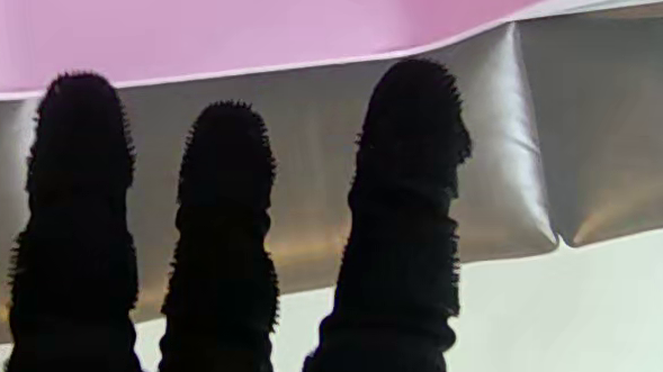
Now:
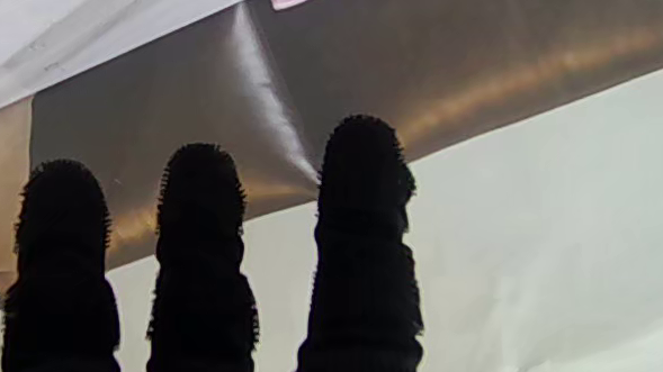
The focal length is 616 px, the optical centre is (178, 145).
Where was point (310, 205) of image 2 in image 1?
hidden
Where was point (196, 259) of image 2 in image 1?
on the gripper
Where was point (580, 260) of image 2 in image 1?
out of view
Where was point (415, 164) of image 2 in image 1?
hidden
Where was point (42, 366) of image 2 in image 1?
on the gripper
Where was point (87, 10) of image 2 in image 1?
out of view
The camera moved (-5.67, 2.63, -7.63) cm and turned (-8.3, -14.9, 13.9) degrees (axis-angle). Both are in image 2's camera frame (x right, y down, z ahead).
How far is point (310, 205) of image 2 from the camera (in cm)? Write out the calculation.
In image 1: hidden, so can't triangulate
Depth ≈ 51.2 cm
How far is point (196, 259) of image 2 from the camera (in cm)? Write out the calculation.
In image 1: it moves with the camera, so can't triangulate
Depth ≈ 11.9 cm
